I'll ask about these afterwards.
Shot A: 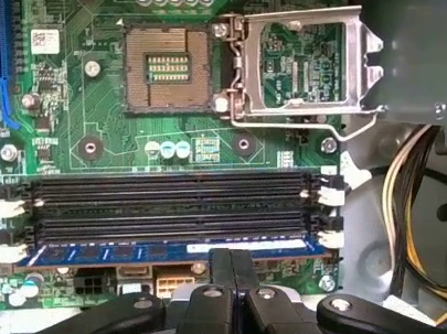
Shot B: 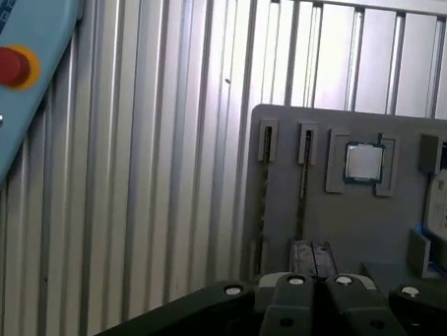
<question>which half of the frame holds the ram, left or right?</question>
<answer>Right.</answer>
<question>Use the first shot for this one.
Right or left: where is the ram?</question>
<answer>Left.</answer>
